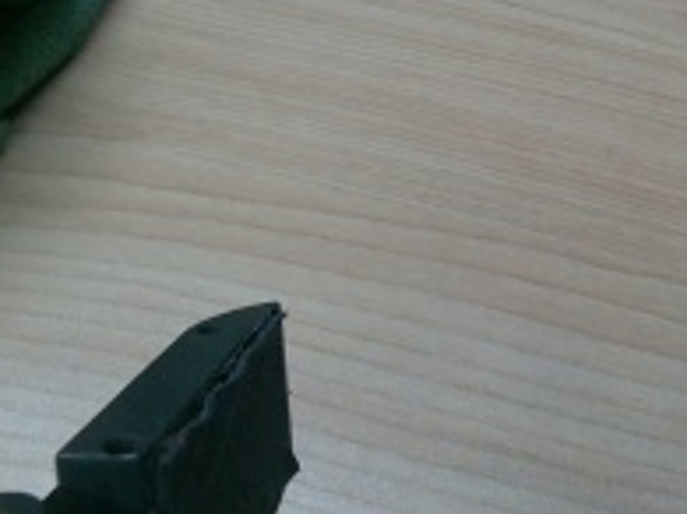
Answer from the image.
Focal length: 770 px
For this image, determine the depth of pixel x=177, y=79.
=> It's about 22.0 centimetres away.
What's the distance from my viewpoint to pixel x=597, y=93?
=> It's roughly 19.4 centimetres from the lens.
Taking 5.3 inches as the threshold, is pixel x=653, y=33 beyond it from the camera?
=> Yes.
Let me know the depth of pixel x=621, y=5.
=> That's 21.6 centimetres.
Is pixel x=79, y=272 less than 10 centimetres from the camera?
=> No.
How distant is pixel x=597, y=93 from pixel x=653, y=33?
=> 3.2 centimetres
